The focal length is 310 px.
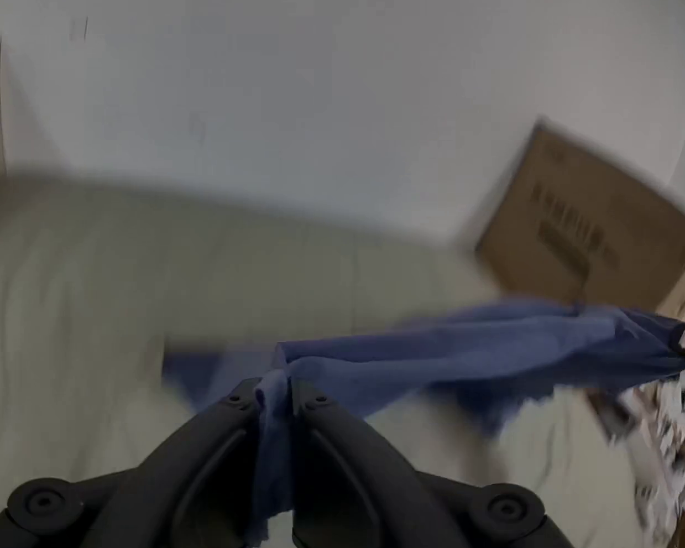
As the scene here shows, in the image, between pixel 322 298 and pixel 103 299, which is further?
pixel 322 298

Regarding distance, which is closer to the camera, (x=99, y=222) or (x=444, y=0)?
(x=99, y=222)

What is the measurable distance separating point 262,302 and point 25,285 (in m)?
0.360

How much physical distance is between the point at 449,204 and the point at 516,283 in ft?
1.021

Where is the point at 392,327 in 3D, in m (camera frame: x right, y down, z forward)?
(0.085, 0.090, 0.525)

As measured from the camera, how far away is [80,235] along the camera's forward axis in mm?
397

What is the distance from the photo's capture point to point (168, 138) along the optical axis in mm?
616

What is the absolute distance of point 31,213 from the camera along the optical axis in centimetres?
37.8

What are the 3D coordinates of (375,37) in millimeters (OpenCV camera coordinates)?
(100, -519, 572)

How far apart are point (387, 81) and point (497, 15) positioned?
375mm

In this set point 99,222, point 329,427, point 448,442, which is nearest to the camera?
point 329,427

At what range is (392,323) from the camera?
53.4 centimetres

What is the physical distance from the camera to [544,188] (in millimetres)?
789

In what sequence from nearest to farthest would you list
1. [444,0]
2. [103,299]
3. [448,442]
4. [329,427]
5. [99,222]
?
[329,427] < [103,299] < [448,442] < [99,222] < [444,0]

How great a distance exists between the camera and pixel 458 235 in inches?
39.82

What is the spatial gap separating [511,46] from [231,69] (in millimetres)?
727

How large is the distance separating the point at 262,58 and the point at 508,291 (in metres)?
0.865

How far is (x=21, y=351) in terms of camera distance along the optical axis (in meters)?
0.223

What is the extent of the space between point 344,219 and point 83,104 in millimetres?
726

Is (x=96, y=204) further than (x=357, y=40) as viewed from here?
No

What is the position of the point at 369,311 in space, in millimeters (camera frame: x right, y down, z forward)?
(47, 63, 537)

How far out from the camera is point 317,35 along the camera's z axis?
54.6 centimetres

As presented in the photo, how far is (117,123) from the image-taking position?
55.3cm
